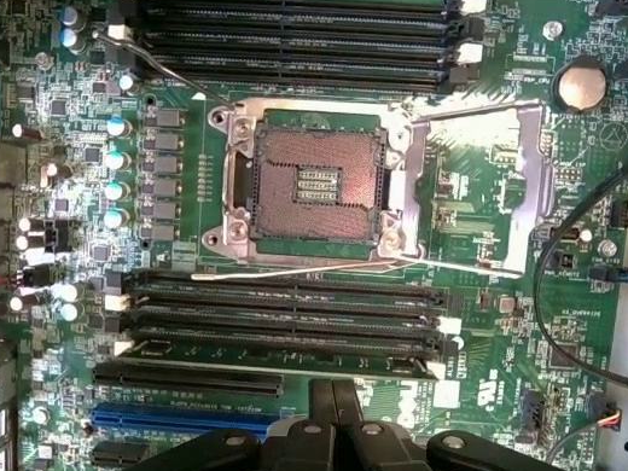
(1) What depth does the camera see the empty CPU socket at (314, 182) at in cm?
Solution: About 21.8 cm.
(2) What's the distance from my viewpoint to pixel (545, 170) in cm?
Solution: About 15.8 cm.
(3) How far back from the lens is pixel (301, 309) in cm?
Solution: About 21.9 cm.
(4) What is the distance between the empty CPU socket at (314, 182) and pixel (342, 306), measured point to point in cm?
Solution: About 5.8 cm.
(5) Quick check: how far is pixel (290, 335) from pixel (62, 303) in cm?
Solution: About 11.2 cm.
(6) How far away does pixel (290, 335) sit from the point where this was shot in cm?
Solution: About 22.0 cm.
